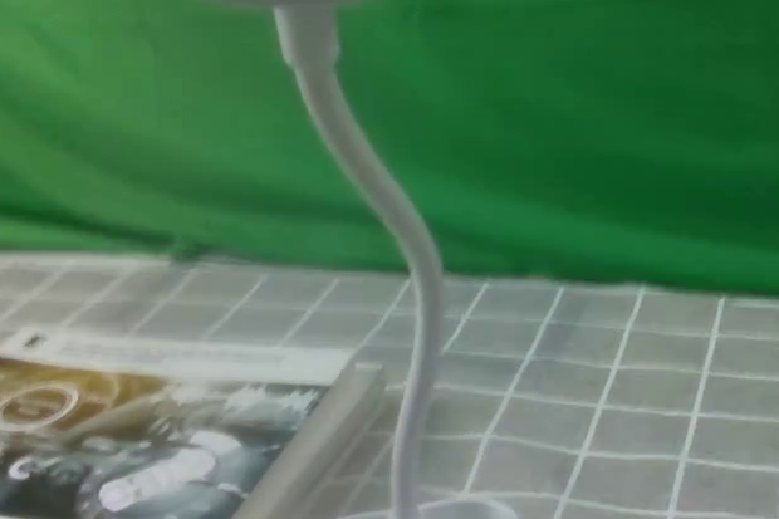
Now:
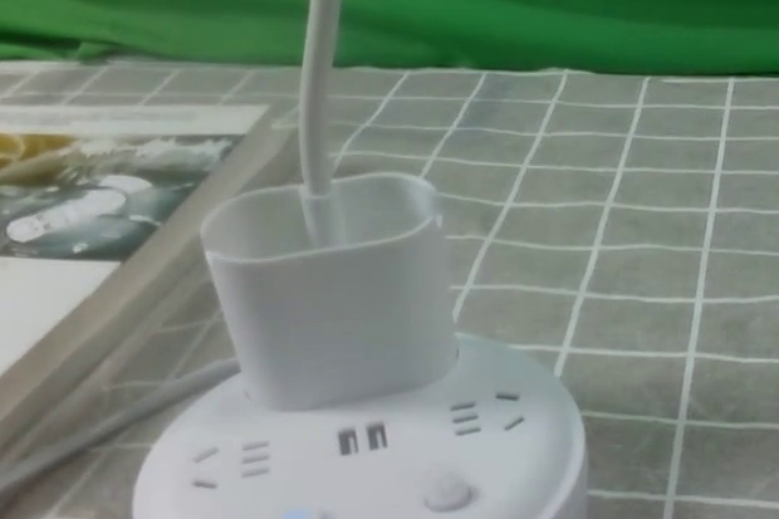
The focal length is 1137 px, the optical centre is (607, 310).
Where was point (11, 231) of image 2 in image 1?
[103, 497]
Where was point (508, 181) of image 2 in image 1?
[583, 424]
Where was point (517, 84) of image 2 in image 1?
[592, 304]
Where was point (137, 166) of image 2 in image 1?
[227, 420]
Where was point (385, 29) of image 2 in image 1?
[466, 241]
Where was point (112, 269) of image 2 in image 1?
out of view
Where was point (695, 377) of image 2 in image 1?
out of view
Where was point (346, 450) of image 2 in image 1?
out of view
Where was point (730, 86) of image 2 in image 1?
out of view
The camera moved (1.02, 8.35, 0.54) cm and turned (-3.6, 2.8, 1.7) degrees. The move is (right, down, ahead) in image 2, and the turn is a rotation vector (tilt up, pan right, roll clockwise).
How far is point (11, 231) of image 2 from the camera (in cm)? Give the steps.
Match in image 1: (103, 497)
Lens distortion: small
Without the rotation = (103, 497) rotated by (3.6, -2.8, -1.7) degrees = (45, 444)
Disparity in y = 444 - 231 = 213 px
Pixels from centre = 444 - 310 = 134 px
Depth = (focal length × move down - pixels from centre × move ahead) / disparity = (1137 × 8.35 - 134 × 0.54) / 213 = (9493.95 - 72.36) / 213 = 9421.59 / 213 = 44.2 cm
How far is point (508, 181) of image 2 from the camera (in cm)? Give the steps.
Match in image 1: (583, 424)
Lens distortion: small
Without the rotation = (583, 424) rotated by (3.6, -2.8, -1.7) degrees = (530, 354)
Disparity in y = 354 - 181 = 173 px
Pixels from centre = 354 - 310 = 44 px
Depth = (focal length × move down - pixels from centre × move ahead) / disparity = (1137 × 8.35 - 44 × 0.54) / 173 = (9493.95 - 23.76) / 173 = 9470.19 / 173 = 54.7 cm
